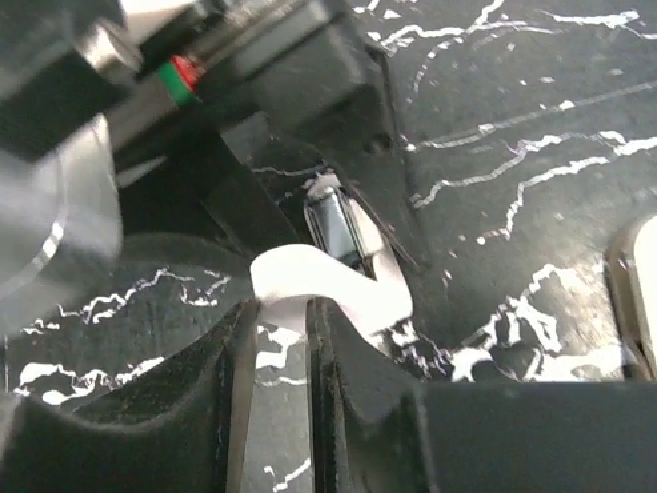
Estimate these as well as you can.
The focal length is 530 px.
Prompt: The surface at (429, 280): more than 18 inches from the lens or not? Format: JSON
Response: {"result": false}

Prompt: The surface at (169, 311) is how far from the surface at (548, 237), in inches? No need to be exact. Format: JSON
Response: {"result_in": 7}

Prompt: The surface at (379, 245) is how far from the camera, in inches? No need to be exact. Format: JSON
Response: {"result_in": 8}

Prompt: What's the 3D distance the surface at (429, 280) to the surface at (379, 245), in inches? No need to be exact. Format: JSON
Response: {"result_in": 1}

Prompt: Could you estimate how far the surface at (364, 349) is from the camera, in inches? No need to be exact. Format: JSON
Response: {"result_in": 4}

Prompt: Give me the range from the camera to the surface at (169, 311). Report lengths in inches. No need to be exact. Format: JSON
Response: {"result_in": 10}

